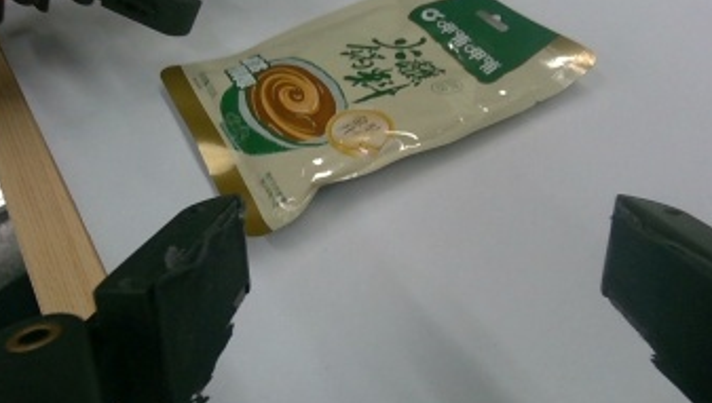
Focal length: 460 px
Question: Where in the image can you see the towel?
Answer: I don't see any towel in this image.

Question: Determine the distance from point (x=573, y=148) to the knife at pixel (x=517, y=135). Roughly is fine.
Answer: I can't find the knife in this picture.

